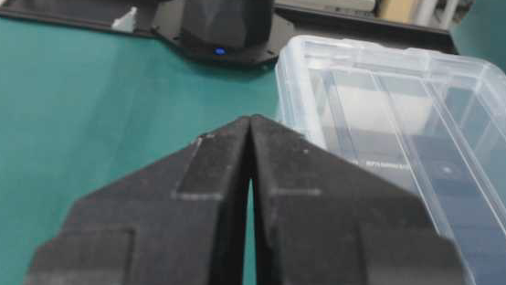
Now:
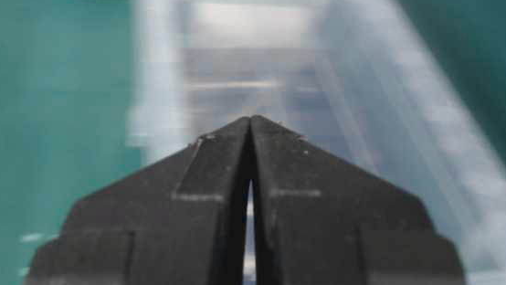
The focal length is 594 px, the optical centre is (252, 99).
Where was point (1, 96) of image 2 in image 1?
[132, 159]
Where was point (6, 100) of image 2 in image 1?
[137, 163]
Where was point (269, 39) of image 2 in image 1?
[396, 125]
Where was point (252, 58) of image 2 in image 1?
[382, 139]
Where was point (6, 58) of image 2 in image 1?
[138, 127]
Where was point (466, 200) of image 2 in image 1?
out of view
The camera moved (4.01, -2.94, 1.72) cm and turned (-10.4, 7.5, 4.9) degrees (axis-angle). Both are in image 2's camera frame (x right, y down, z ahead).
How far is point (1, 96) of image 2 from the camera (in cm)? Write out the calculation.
Match in image 1: (132, 159)
Lens distortion: small
Without the rotation = (132, 159) rotated by (10.4, -7.5, -4.9) degrees = (50, 65)
Shift in x = 50 - 1 = 49 px
Pixels from centre = 50 - 252 = -202 px
Depth = (focal length × move right - pixels from centre × move ahead) / shift = (594 × 4.01 - (-202) × 1.72) / 49 = (2381.94 - (-347.44)) / 49 = 2729.38 / 49 = 55.7 cm
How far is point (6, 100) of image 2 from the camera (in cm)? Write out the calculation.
Match in image 1: (137, 163)
Lens distortion: small
Without the rotation = (137, 163) rotated by (10.4, -7.5, -4.9) degrees = (56, 68)
Shift in x = 56 - 6 = 50 px
Pixels from centre = 56 - 252 = -196 px
Depth = (focal length × move right - pixels from centre × move ahead) / shift = (594 × 4.01 - (-196) × 1.72) / 50 = (2381.94 - (-337.12)) / 50 = 2719.06 / 50 = 54.4 cm
